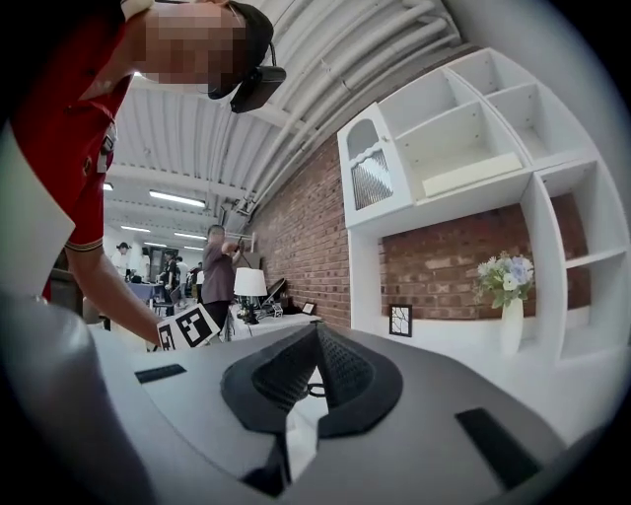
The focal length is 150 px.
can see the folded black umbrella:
No.
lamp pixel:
(250, 284)
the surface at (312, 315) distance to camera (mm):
1224
